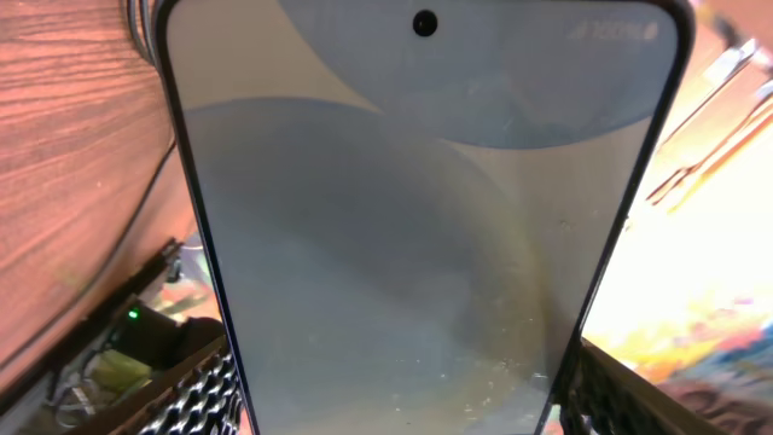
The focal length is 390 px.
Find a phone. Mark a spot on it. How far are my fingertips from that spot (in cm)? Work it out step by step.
Where the fingertips would meet: at (383, 357), depth ~ 9.5 cm
Phone: at (411, 218), depth ~ 6.9 cm
Forward = object depth - fingertip depth = 6.9 - 9.5 = -2.6 cm
Right of the fingertips ~ 0.5 cm
Down from the fingertips ~ -3.4 cm
Distance = sqrt(forward**2 + right**2 + down**2) = sqrt((-2.6)**2 + 0.5**2 + (-3.4)**2) = 4.3 cm
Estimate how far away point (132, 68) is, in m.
0.284
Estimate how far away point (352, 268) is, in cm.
7.5
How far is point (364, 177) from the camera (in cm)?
6.6
